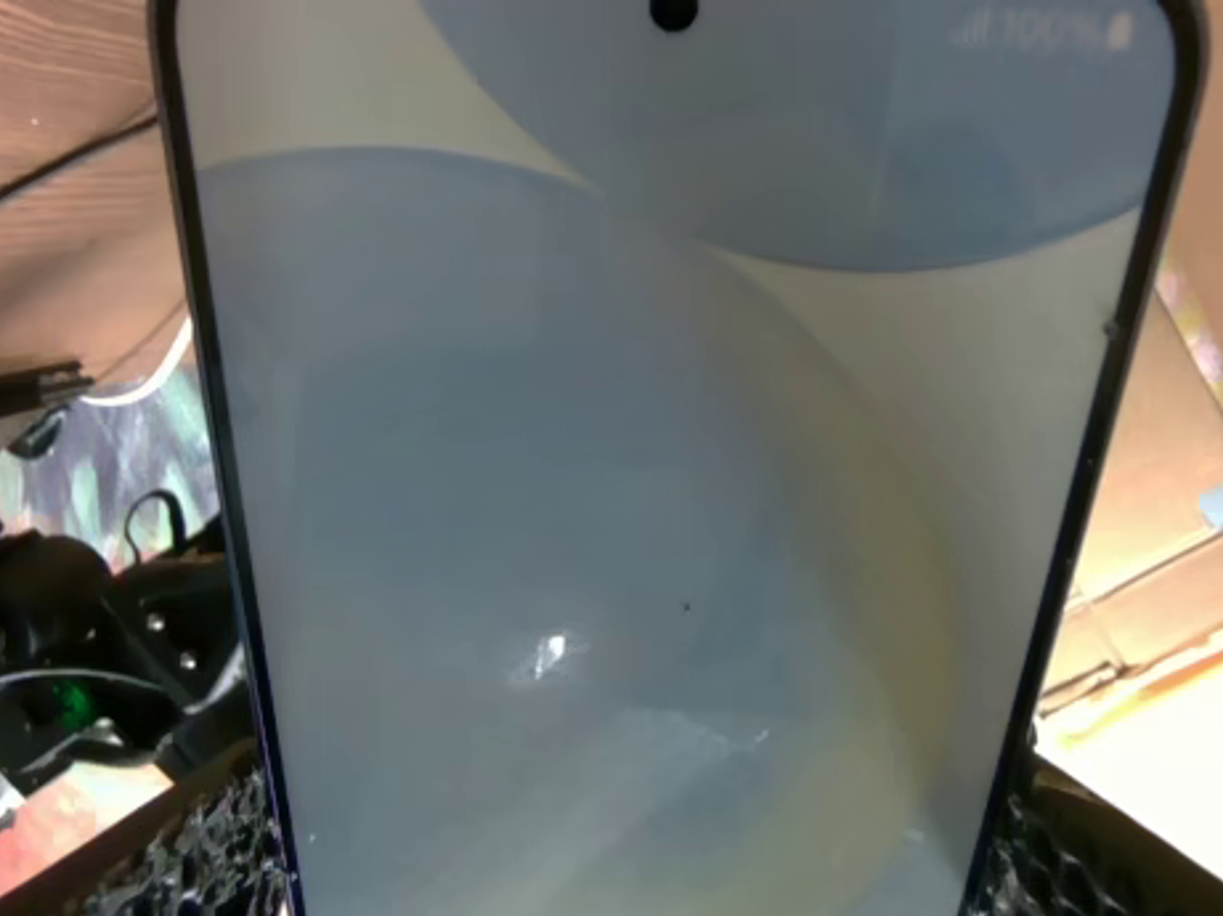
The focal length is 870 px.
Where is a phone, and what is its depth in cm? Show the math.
Pixel: (675, 269)
Endpoints: (221, 477), (1094, 477)
Span in the image = 1094 - 221 = 873 px
Actual span ≈ 7.3 cm
Depth = focal length × actual span / span in the image = 870 × 7.3 / 873 = 7.3 cm
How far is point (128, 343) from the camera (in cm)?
62.3
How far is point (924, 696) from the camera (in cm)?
8.0
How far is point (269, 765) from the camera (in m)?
0.085
